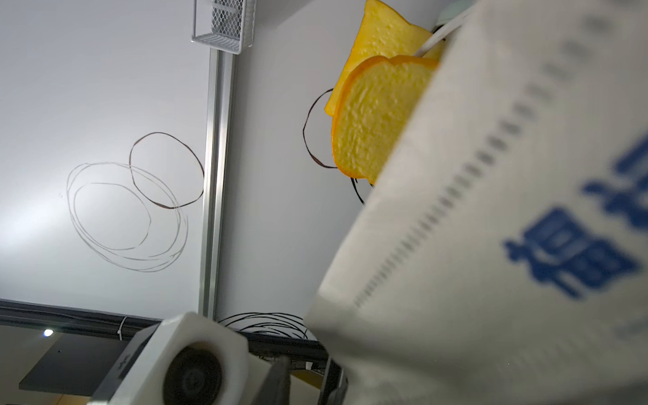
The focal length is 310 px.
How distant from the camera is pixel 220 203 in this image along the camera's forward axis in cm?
48.4

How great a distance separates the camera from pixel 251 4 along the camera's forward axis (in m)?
0.359

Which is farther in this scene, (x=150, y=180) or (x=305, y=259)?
(x=305, y=259)

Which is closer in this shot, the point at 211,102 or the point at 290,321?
the point at 211,102

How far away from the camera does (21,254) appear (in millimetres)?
550

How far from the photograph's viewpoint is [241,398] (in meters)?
0.111

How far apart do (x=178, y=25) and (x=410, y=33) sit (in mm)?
295

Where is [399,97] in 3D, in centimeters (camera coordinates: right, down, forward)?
(6.2, -8.1, 25.0)

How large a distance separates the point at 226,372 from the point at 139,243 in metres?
0.526

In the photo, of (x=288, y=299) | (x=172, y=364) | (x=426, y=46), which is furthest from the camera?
(x=288, y=299)

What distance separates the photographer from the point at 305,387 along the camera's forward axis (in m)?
0.142

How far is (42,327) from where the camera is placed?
0.593 m

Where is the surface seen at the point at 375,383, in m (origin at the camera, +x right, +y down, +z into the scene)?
(0.014, 0.046, 0.084)

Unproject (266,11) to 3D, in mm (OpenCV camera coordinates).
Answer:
(-74, -228, 392)

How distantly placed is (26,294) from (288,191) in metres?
0.544

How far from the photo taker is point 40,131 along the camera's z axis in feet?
1.481

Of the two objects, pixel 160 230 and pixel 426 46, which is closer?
pixel 426 46

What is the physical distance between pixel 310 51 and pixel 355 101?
20.3 centimetres

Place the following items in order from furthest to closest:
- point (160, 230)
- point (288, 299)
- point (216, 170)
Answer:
1. point (288, 299)
2. point (160, 230)
3. point (216, 170)

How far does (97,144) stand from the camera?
46.2 centimetres

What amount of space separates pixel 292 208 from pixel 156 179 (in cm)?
21.9

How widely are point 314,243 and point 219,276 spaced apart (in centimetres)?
19.1

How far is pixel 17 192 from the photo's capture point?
0.495 meters
